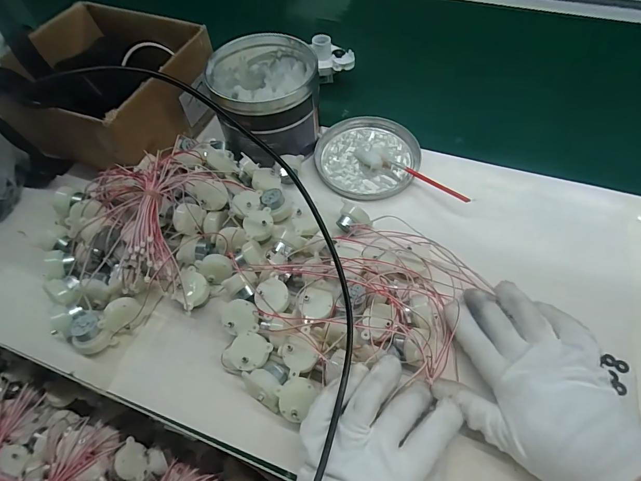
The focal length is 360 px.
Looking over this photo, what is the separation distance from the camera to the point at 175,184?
0.368 metres

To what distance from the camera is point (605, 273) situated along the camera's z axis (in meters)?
0.354

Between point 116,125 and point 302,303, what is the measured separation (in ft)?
0.866

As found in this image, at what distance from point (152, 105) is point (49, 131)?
0.120m

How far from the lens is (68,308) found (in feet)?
1.115

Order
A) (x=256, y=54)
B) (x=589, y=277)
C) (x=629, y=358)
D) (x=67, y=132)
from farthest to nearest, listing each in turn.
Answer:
(x=256, y=54) → (x=67, y=132) → (x=589, y=277) → (x=629, y=358)

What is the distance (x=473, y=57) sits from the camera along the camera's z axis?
2.164 ft

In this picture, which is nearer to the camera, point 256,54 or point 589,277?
point 589,277

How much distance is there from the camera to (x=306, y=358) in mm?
304

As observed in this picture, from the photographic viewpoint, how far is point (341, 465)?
248 mm

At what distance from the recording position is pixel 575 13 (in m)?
0.618

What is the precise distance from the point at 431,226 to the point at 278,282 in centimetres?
19.0

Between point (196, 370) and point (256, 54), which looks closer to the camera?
point (196, 370)

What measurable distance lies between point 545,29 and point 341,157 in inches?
19.55

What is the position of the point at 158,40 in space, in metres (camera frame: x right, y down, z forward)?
(-0.217, -0.269, 0.480)

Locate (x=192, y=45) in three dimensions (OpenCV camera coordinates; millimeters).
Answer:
(-150, -229, 420)

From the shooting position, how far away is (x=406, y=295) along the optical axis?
0.336 m

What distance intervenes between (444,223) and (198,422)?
0.323 m

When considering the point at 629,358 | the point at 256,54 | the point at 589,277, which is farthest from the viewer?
the point at 256,54

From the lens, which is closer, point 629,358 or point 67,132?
point 629,358

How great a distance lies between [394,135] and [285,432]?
367mm

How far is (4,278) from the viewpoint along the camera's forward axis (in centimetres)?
38.7

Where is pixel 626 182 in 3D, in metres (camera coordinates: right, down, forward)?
(0.668, -0.128, 0.779)
